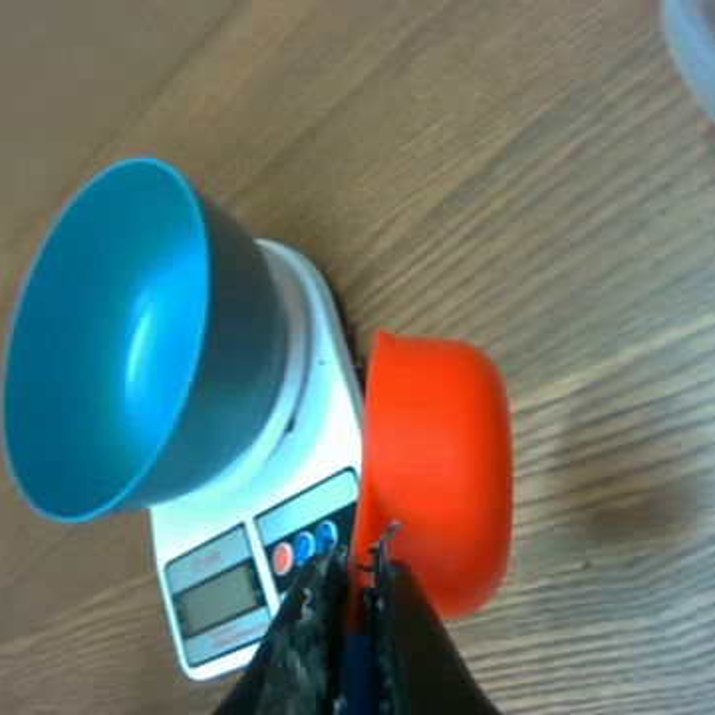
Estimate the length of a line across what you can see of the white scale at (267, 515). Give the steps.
True size ~ 20.1 cm
Edge pixels: (189, 675), (336, 312)
Size in the image = sqrt((336 - 189)**2 + (675 - 312)**2) = 392 px
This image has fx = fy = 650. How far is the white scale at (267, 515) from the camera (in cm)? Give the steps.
Depth = focal length * true size / size in the image = 650 * 20.1 / 392 = 33.3 cm
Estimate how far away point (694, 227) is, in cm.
24.3
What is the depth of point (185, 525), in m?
0.35
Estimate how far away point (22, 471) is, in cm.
30.9
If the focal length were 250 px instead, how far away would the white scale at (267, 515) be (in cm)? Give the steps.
Depth = focal length * true size / size in the image = 250 * 20.1 / 392 = 12.8 cm
